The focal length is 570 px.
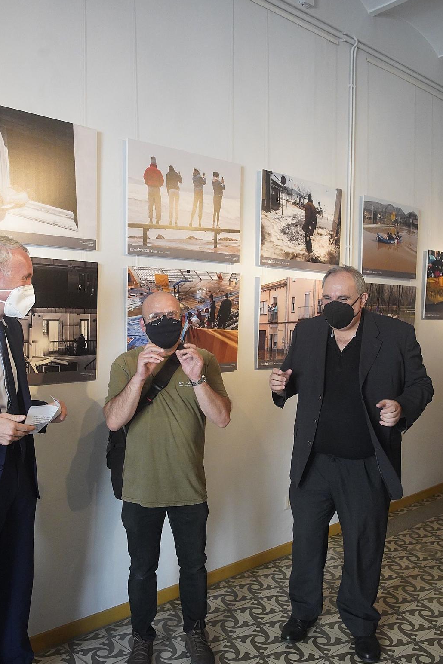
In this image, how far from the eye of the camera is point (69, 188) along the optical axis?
9.54ft

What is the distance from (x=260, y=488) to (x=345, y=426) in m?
1.30

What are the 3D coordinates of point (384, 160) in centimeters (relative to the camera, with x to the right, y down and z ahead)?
(136, -143, 491)

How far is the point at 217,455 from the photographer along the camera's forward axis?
3648 millimetres

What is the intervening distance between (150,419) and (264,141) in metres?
2.20

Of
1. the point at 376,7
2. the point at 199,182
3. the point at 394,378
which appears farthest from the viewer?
the point at 376,7

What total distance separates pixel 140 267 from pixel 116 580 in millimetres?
1761

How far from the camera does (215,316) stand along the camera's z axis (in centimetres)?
361

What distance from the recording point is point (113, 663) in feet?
8.90

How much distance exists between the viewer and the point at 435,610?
3.36 metres

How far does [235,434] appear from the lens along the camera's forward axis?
3.77 meters

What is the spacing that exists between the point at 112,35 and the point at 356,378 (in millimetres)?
2186

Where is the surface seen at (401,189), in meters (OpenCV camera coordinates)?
(1.58, -1.25, 5.13)

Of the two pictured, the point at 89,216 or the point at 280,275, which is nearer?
the point at 89,216

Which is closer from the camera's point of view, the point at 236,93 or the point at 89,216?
the point at 89,216

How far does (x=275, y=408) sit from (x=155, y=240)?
1541 mm

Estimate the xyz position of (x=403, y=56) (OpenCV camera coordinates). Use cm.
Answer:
(156, -236, 509)

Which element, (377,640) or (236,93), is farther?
(236,93)

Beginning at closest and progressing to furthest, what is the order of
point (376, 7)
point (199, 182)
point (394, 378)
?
point (394, 378)
point (199, 182)
point (376, 7)

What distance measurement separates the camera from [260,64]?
3.86 m

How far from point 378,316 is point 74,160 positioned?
173cm

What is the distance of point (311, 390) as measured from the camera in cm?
294

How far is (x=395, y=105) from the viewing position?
16.4ft
